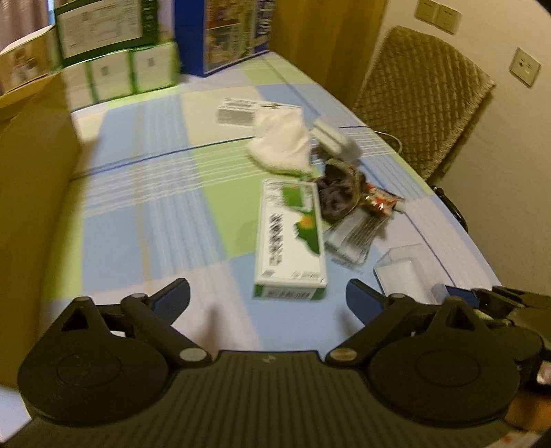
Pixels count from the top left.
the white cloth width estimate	7.2 centimetres
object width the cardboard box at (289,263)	5.6 centimetres
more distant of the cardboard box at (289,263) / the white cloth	the white cloth
